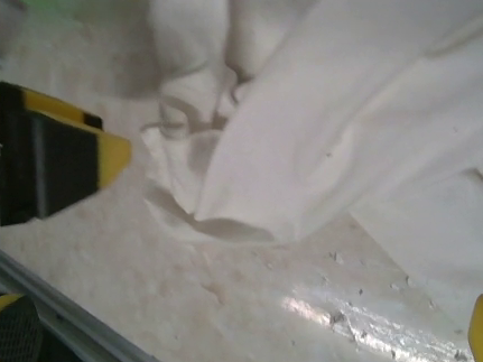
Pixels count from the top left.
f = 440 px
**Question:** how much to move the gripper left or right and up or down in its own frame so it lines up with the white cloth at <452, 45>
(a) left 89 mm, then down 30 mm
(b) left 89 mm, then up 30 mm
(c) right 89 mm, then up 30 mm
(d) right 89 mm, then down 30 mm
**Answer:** c

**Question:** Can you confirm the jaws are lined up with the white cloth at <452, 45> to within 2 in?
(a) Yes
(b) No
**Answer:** b

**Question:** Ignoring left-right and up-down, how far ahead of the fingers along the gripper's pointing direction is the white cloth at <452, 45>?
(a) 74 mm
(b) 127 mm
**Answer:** b

